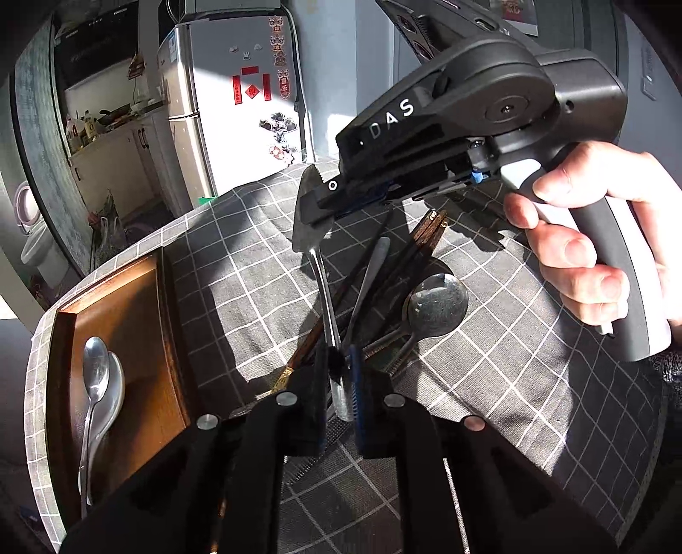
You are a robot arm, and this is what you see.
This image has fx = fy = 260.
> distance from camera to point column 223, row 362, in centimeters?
17.5 cm
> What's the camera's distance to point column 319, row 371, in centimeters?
9.5 cm
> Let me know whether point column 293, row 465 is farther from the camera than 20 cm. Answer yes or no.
no
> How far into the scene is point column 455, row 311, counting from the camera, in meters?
0.195 m
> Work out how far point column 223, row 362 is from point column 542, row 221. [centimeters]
21.3 cm
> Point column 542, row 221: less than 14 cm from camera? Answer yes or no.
yes
